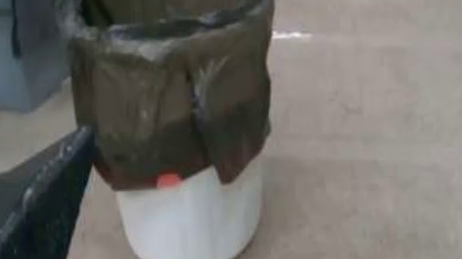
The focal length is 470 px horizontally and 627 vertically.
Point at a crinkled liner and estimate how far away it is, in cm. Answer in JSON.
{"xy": [172, 32], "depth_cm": 44.7}
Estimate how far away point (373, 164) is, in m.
0.729
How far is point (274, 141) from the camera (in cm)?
79.7
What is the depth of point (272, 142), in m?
0.793
